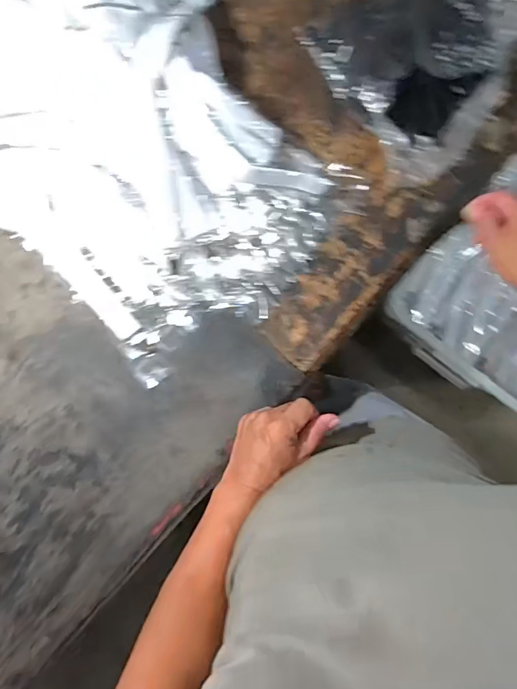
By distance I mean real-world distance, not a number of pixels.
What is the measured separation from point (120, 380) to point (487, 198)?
473 millimetres

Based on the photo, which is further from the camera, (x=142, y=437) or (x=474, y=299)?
(x=474, y=299)

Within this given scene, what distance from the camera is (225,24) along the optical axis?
1.931 feet

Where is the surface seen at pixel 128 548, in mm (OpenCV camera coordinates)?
(-157, 245, 579)

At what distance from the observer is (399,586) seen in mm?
236

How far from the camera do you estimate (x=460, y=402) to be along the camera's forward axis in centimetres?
139.9

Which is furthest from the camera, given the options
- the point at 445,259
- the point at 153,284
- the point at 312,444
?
the point at 445,259

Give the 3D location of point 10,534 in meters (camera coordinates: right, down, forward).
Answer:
(-0.297, 0.226, 0.579)

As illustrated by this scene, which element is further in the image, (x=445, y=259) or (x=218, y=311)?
(x=445, y=259)

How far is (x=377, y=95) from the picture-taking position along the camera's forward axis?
1.716ft

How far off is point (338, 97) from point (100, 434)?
0.525 meters

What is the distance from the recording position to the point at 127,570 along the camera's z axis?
0.579 meters

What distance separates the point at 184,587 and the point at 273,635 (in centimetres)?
18.7

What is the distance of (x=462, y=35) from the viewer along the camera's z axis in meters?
0.532

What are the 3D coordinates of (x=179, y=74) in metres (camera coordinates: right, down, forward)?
(-0.085, -0.291, 0.480)

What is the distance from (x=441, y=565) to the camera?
23.3cm

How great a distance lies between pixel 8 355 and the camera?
23.60 inches

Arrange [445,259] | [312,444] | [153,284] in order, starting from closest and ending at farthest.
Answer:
[312,444] < [153,284] < [445,259]

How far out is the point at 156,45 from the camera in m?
0.472

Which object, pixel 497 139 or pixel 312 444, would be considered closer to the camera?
pixel 312 444

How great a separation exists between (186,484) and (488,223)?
0.462m

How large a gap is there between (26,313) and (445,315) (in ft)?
3.122

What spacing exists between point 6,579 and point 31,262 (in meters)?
0.387
